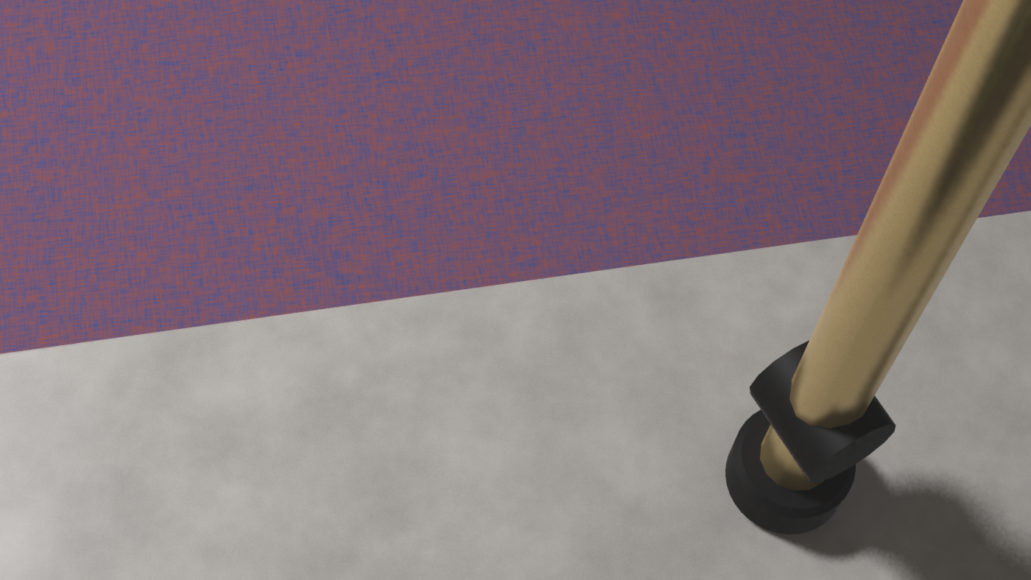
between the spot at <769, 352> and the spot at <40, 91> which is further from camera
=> The spot at <40, 91>
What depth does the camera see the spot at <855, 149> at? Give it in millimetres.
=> 1788 millimeters
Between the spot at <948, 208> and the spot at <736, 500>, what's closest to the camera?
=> The spot at <948, 208>
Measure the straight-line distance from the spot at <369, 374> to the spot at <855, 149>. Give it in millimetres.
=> 994 millimeters
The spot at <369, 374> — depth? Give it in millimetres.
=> 934 millimeters
